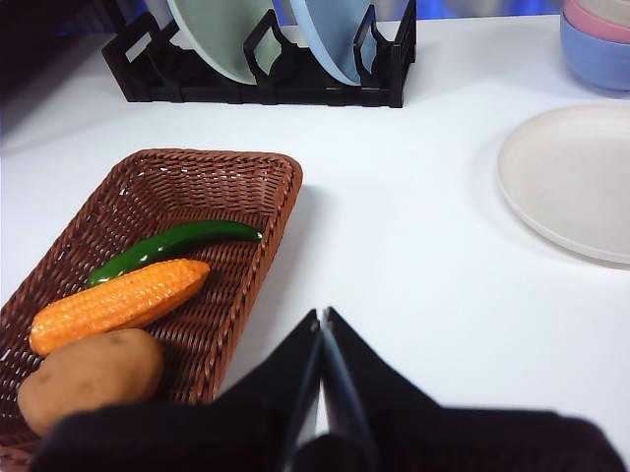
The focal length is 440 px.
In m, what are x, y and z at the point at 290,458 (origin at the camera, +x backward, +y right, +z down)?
(-0.073, -0.005, 0.037)

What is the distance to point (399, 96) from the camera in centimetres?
55.2

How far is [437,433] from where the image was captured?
5.4cm

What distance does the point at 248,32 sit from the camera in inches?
24.53

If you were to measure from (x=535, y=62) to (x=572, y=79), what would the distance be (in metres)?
0.06

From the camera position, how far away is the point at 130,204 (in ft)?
1.43

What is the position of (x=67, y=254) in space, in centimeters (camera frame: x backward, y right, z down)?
(-37.6, -21.5, 1.6)

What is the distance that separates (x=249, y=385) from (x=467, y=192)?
0.40 meters

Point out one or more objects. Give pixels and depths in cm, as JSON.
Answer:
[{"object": "cucumber", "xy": [175, 247], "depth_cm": 39.6}, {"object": "basket", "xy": [254, 177], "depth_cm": 42.8}]

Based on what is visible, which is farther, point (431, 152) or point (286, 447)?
point (431, 152)

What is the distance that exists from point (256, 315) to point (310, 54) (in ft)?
1.40

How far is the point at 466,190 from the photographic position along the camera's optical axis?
0.45 m

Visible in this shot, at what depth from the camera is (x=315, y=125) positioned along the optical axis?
564 mm

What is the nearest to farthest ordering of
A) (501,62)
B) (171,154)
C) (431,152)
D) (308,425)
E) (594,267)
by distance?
(308,425), (594,267), (171,154), (431,152), (501,62)

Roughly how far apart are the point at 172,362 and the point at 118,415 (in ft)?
1.04

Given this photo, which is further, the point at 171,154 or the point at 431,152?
the point at 431,152

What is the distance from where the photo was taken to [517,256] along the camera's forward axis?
0.39 meters

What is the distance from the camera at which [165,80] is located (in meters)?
0.64
